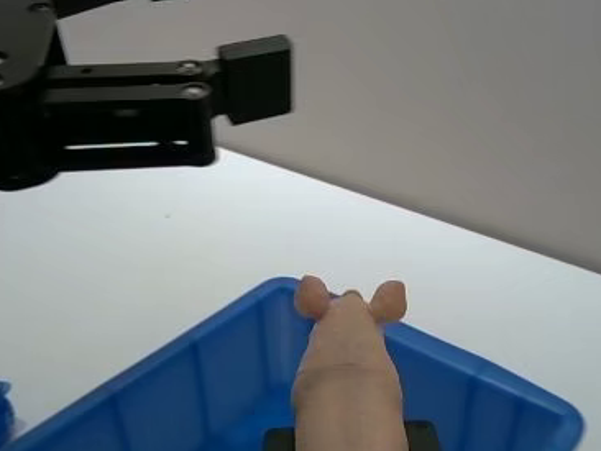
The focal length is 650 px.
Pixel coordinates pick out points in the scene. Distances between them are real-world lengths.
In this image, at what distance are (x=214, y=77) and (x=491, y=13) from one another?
0.371 meters

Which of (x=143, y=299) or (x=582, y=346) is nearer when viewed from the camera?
(x=582, y=346)

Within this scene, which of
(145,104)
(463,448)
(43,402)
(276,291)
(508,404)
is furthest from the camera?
(43,402)

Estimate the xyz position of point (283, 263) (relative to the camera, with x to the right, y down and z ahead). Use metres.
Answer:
(-0.013, 0.030, 0.505)

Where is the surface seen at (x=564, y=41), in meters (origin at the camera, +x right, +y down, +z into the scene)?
(0.182, -0.126, 0.448)

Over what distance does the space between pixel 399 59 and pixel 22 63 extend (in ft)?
1.398

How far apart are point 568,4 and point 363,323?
35.7cm

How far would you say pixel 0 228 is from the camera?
0.555 metres

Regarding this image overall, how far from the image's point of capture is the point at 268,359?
1.198ft

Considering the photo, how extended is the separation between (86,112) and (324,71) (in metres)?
0.458

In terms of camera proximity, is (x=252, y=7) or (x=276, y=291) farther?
(x=252, y=7)

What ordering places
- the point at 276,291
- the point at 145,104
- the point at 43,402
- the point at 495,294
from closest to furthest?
the point at 145,104, the point at 276,291, the point at 43,402, the point at 495,294

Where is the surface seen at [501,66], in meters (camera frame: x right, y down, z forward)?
(0.149, -0.118, 0.484)

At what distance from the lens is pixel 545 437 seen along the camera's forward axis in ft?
0.881

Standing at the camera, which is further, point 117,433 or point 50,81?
point 117,433

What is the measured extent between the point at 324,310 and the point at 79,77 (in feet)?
0.280

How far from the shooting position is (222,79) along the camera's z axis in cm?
16.4

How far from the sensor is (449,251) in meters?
0.513

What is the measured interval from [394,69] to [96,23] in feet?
1.313

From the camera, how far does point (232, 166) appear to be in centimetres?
65.7

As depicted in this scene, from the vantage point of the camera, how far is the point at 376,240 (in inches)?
20.90

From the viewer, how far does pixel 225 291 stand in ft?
1.559

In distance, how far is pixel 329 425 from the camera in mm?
151
